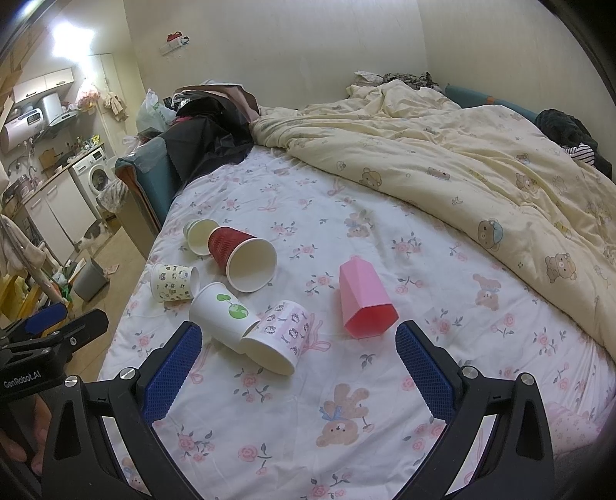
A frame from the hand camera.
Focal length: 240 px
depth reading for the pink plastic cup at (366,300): 24.9 cm
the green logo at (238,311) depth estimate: 27.2 cm
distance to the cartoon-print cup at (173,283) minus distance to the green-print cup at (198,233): -8.9 cm
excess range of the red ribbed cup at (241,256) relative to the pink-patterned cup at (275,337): 9.9 cm
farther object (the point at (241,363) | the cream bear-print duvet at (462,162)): The cream bear-print duvet at (462,162)
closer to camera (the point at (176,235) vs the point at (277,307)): The point at (277,307)
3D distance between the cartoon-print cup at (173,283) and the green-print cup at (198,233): 12.4 cm
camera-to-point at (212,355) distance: 28.4 cm
